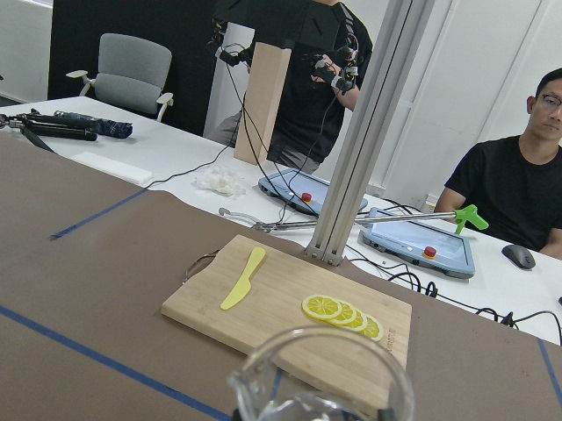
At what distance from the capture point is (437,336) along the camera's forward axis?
0.651 metres

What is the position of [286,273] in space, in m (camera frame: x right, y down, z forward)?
(0.008, 0.107, 0.675)

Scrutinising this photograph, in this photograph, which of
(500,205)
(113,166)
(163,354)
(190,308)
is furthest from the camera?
(500,205)

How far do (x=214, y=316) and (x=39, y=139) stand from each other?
901 mm

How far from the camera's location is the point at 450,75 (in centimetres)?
230.6

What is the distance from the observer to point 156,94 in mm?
2530

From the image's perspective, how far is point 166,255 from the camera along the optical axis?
0.671 m

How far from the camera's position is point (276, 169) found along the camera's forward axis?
1.425 m

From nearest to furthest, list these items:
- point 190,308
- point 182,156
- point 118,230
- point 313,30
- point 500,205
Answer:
point 190,308, point 118,230, point 313,30, point 182,156, point 500,205

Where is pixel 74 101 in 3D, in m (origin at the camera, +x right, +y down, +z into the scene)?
(-0.796, -0.414, 1.553)

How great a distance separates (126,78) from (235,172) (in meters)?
1.625

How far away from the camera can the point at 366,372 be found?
347 mm

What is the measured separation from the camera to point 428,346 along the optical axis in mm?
624

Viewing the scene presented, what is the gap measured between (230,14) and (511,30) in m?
1.662

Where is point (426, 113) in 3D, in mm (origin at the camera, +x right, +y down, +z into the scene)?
(859, -570, 2420)

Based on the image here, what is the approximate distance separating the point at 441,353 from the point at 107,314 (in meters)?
0.485

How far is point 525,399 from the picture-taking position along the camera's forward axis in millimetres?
572

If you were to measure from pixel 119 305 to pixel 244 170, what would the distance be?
33.43 inches

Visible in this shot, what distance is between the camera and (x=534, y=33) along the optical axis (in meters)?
2.115

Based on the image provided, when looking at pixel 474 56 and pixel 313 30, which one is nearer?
pixel 313 30

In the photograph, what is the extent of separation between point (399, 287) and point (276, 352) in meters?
0.461

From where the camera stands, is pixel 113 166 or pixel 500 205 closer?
pixel 113 166

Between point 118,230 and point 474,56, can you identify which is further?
point 474,56
